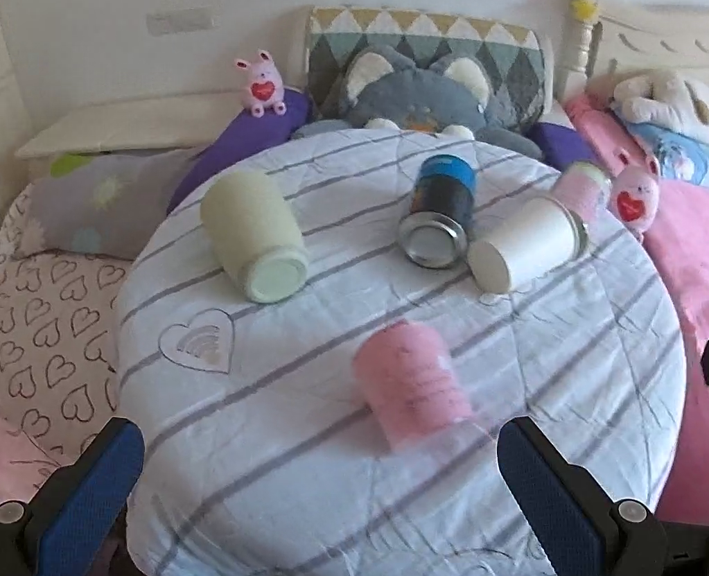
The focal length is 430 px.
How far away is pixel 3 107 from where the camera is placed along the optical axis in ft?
4.223

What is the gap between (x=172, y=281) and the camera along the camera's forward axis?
0.365 meters

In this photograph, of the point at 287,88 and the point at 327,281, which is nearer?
the point at 327,281

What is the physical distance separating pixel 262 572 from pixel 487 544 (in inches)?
6.45

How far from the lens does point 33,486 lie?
444 mm

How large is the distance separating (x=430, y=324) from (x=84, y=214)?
105.4cm

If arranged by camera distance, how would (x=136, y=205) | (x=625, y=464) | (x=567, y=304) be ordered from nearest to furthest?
(x=625, y=464) → (x=567, y=304) → (x=136, y=205)

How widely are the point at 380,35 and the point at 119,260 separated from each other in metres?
0.929

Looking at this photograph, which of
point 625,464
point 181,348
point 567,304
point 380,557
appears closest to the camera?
point 380,557

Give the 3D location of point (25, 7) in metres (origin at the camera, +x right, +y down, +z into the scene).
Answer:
(-1.316, -1.185, 1.073)

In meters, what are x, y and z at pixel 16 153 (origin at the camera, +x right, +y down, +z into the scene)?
(-1.276, -0.531, 1.194)

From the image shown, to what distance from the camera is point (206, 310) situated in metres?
0.342

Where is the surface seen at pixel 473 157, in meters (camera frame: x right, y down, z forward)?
(0.163, -0.175, 0.544)

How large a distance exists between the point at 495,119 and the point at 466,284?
812 mm

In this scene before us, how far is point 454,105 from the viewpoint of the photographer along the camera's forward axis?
3.139 feet

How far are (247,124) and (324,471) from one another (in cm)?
87.1

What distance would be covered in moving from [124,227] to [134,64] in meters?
0.799

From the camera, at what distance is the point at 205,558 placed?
10.64 inches

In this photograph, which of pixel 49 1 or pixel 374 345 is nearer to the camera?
pixel 374 345

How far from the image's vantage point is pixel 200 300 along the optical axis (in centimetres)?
35.0

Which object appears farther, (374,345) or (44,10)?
(44,10)

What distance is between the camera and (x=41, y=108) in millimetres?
1432

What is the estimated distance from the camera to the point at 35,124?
58.60 inches
